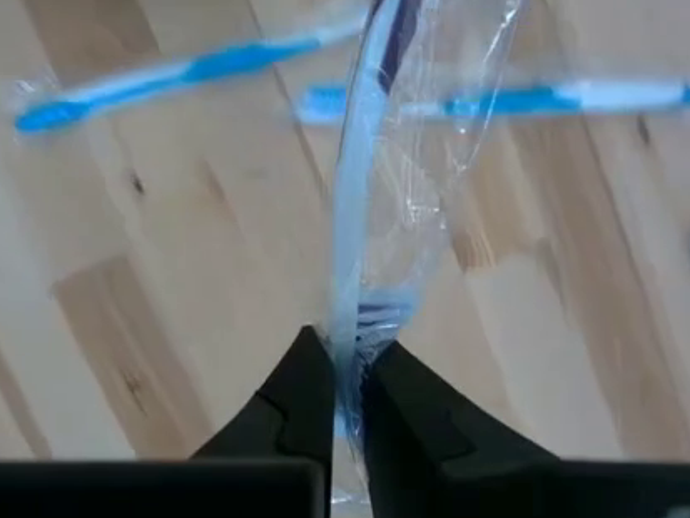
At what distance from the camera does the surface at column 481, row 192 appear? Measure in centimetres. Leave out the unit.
25.6
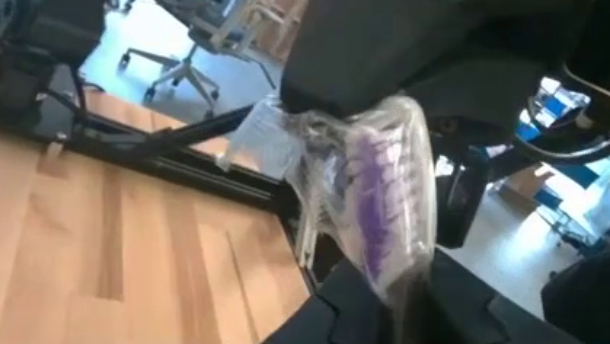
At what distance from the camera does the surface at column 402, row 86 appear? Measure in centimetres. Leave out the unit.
9.1
